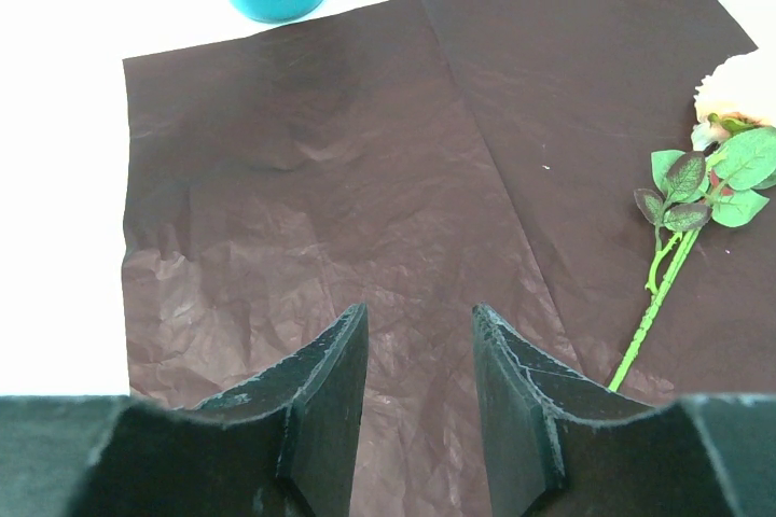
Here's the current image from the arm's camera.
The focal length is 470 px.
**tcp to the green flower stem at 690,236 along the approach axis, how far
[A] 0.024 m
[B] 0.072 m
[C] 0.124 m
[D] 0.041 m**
[C]

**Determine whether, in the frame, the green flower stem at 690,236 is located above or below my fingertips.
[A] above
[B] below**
[A]

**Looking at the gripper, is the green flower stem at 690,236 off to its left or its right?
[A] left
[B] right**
[B]

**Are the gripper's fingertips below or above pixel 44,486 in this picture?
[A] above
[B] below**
[A]

